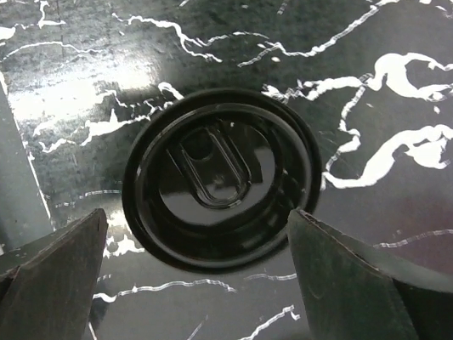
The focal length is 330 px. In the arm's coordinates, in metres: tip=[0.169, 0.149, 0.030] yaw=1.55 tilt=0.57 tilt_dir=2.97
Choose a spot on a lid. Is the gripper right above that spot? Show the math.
Lid: pixel (222, 165)
Going straight down, the gripper lands at: (192, 196)
Error right in the image ≈ 0.015 m
Error up in the image ≈ 0.016 m
Image right, in the arm's axes = (cos(yaw), sin(yaw)) = (cos(1.55), sin(1.55)) = (0.021, 1.000)
Image up, in the arm's axes = (-sin(yaw), cos(yaw)) = (-1.000, 0.021)
Move = error right × image right + error up × image up = 0.015 × (0.021, 1.000) + 0.016 × (-1.000, 0.021) = (-0.016, 0.015) m
Target = tip + move = (0.169, 0.149) + (-0.016, 0.015) = (0.153, 0.164) m
Length of the move = √((-0.016)² + 0.015²) = 0.022 m
Lined up (within 0.02 m)? 0.022 ≥ 0.02, so no
